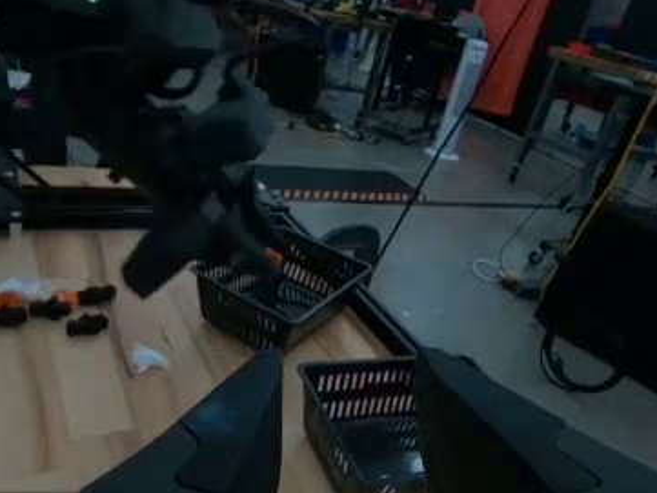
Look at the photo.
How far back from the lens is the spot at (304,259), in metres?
0.631 metres
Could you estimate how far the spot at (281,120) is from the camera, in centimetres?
437.6 centimetres
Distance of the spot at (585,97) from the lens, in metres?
4.384 metres
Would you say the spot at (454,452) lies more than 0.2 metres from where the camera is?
no
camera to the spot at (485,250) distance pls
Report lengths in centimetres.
310.8 centimetres
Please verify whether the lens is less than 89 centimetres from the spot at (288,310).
yes
